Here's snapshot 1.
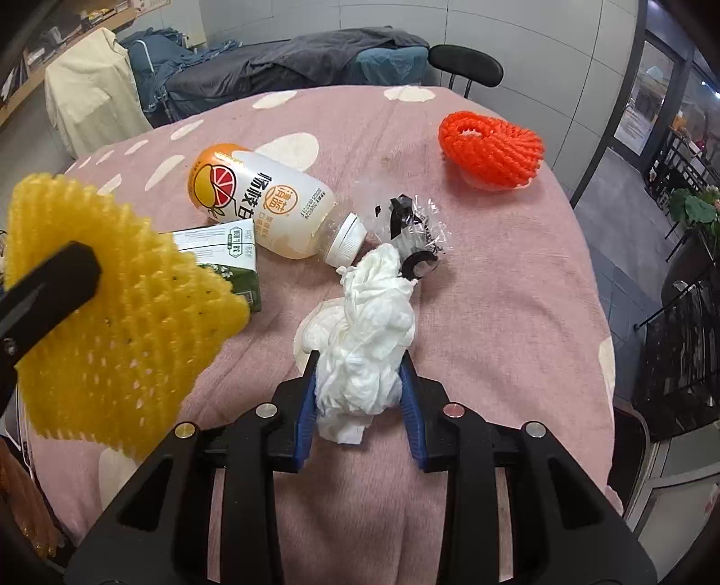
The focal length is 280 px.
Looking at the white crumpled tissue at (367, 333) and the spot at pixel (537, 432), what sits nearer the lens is the spot at pixel (537, 432).
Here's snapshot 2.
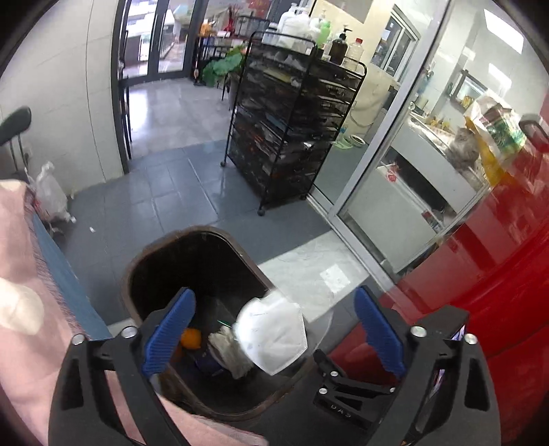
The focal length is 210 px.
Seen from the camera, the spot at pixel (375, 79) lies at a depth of 152.9cm.
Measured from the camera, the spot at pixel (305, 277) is 95.9cm away.
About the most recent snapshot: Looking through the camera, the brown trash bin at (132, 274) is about 26.7cm away.
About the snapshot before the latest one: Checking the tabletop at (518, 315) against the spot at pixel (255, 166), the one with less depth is the tabletop at (518, 315).
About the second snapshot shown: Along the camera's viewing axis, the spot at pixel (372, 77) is 148.6cm out.
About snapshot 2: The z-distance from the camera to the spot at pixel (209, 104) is 229.7cm.
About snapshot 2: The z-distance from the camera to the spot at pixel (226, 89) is 265.4cm.
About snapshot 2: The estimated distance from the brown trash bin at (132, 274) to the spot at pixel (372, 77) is 230.3cm.
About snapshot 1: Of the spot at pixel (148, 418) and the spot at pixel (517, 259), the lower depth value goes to the spot at pixel (148, 418).
